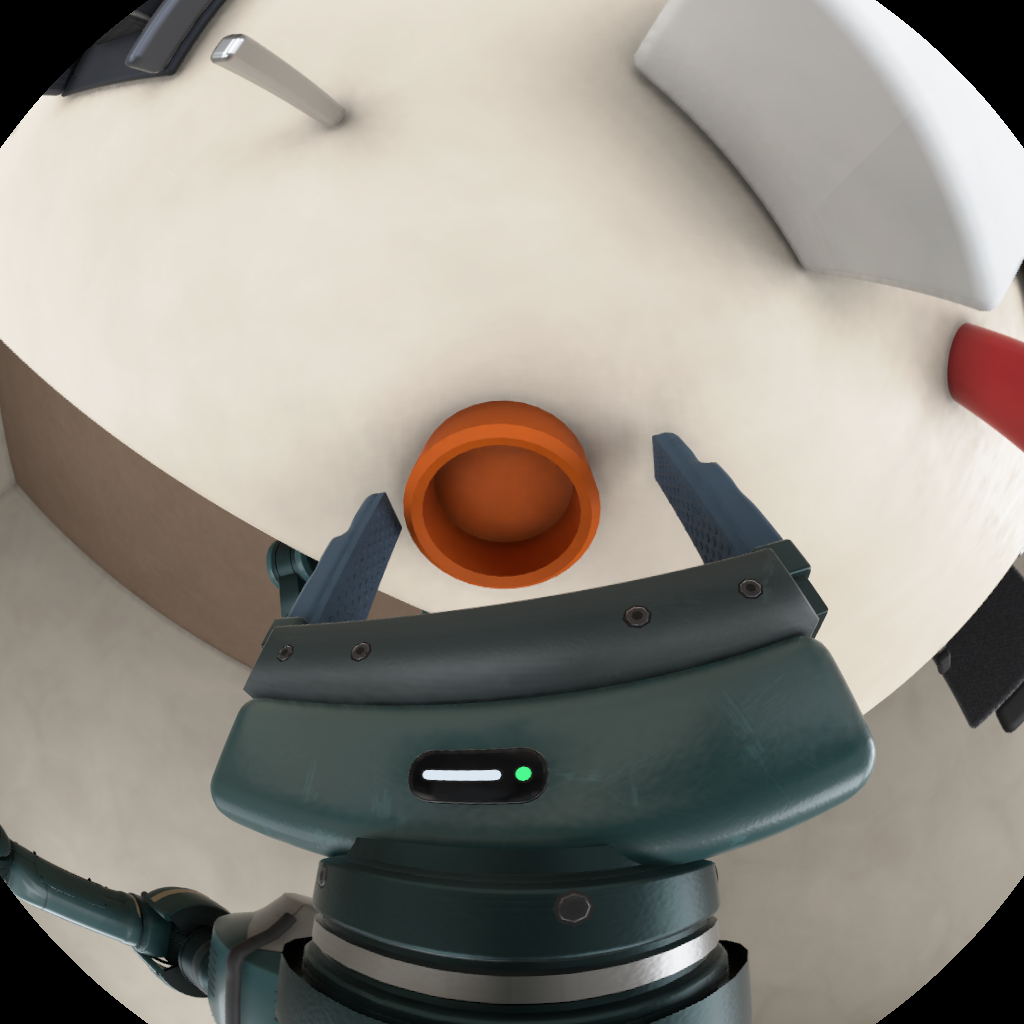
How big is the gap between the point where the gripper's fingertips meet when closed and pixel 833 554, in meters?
0.235

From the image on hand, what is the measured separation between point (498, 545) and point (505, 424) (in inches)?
2.96

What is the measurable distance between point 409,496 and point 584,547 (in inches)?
2.94

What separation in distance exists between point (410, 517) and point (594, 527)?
2.94 inches

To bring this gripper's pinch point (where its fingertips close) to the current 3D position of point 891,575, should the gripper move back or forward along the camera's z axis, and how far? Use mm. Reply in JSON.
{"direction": "forward", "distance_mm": 64}

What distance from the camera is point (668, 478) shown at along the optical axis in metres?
0.126

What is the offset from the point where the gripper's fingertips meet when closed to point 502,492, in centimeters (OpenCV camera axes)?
(-0.7, 0.3, 2.1)

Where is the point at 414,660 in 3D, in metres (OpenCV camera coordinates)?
(-0.017, 0.026, 0.061)

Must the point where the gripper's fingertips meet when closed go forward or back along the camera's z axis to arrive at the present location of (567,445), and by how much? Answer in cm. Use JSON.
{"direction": "back", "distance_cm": 1.8}

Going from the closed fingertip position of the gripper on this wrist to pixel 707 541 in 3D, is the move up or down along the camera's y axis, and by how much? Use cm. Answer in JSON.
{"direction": "down", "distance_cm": 2.0}

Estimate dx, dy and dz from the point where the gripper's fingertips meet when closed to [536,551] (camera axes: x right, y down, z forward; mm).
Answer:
(9, 30, 25)

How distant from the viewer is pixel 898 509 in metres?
0.178

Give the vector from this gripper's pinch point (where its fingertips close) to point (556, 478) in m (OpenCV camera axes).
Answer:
(0.017, -0.004, 0.017)

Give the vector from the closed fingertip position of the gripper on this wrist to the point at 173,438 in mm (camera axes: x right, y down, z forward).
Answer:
(-202, -32, 5)

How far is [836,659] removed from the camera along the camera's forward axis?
287mm

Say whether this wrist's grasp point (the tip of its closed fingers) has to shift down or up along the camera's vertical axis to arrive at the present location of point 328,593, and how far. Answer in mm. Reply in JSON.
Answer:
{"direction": "down", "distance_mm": 36}

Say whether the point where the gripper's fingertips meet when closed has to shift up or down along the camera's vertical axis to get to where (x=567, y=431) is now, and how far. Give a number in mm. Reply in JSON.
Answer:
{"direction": "up", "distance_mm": 21}

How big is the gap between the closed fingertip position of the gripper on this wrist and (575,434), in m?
0.034

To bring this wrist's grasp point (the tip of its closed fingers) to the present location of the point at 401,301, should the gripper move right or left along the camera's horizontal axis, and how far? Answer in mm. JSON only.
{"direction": "left", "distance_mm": 46}

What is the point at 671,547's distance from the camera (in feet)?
0.639
